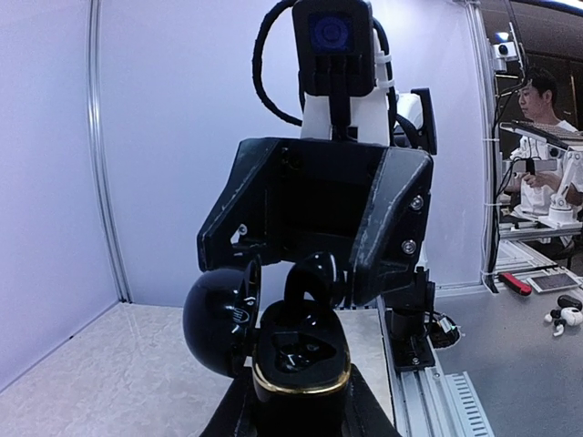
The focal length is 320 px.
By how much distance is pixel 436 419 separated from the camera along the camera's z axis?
0.35 meters

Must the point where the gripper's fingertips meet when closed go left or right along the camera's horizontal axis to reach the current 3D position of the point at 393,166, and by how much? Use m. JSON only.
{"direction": "right", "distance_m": 0.040}

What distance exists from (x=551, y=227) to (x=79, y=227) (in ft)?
5.27

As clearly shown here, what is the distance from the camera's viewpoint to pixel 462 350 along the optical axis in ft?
1.58

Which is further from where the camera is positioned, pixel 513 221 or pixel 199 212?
pixel 513 221

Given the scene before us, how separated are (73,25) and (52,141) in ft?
1.15

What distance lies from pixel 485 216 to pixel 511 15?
0.52 metres

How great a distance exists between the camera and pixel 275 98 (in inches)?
27.76

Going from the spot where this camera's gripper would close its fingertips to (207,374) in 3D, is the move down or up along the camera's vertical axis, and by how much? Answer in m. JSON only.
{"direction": "down", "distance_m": 0.222}

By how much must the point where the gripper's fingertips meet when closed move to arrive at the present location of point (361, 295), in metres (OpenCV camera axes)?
(0.021, -0.027, 0.004)

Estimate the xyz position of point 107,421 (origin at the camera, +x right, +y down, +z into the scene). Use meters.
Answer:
(-0.288, 0.315, 0.373)

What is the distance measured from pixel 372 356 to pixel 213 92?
2.208 feet

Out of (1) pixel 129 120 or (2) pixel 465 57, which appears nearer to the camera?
(2) pixel 465 57

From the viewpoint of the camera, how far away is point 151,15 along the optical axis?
699 mm

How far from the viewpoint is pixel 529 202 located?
1.14m

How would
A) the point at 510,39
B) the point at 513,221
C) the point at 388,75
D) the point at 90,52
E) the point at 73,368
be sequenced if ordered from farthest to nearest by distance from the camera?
the point at 513,221, the point at 90,52, the point at 510,39, the point at 73,368, the point at 388,75

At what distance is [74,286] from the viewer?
0.69m

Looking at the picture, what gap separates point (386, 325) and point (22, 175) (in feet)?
2.82

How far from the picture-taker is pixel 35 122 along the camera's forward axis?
22.43 inches

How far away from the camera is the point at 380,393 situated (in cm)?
42.5

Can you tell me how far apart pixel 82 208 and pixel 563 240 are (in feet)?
5.87

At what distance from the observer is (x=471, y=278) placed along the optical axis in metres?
0.72

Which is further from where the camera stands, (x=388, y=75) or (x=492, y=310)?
(x=492, y=310)

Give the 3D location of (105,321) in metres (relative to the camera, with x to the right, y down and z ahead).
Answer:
(-0.478, 0.262, 0.699)

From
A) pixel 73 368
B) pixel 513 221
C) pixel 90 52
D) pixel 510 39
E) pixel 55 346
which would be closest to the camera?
pixel 73 368

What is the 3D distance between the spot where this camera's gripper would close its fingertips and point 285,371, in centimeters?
3.2

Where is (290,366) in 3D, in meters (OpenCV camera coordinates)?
(0.000, 0.034, 0.068)
